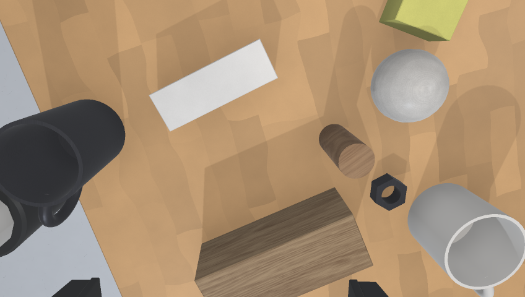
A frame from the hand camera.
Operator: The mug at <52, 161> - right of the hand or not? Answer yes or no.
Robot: no
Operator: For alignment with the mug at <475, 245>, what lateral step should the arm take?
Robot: right by 24.7 cm
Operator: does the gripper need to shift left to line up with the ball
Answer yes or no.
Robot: no
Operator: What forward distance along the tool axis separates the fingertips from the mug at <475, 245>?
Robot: roughly 25.3 cm
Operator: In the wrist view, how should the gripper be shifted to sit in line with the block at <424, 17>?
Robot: right by 15.3 cm / up by 10.1 cm
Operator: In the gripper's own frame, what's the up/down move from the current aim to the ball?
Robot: up by 4.5 cm
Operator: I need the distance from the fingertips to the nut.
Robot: roughly 31.7 cm
